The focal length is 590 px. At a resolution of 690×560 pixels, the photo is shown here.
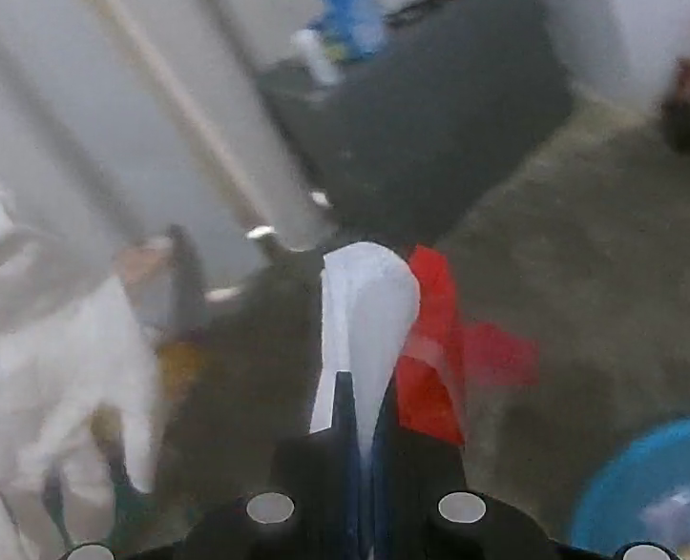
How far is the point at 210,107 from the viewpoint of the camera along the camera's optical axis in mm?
1156

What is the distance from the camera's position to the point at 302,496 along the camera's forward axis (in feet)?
0.27

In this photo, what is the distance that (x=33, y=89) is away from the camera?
108.1 cm

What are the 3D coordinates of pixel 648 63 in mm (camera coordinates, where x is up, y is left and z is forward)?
(447, -630, 1042)

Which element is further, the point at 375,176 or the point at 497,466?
the point at 375,176

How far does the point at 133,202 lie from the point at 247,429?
2.034 feet

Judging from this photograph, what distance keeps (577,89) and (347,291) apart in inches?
50.88

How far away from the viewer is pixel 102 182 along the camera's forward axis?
122.9 centimetres

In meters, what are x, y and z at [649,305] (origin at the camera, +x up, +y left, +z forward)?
(-0.041, -0.435, 0.760)

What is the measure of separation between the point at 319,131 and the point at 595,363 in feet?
1.93

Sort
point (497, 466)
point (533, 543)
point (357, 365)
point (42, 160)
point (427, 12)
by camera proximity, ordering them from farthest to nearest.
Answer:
point (42, 160)
point (427, 12)
point (497, 466)
point (357, 365)
point (533, 543)

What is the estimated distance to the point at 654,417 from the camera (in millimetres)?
639

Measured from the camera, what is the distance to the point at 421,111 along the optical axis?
1.03 metres

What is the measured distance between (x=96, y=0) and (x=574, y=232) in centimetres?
101.1

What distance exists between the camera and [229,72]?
3.684 feet

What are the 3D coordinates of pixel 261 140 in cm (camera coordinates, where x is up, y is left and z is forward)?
(29.5, 18.1, 121.8)

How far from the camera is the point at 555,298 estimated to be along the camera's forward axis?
86.3 cm

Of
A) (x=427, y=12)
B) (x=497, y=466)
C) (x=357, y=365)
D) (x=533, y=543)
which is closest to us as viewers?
(x=533, y=543)

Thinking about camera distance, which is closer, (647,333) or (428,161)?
(647,333)

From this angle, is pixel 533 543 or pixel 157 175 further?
pixel 157 175

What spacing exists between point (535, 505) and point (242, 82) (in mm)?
948

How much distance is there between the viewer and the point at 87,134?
3.802ft

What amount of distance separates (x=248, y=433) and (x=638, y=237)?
71.6 centimetres
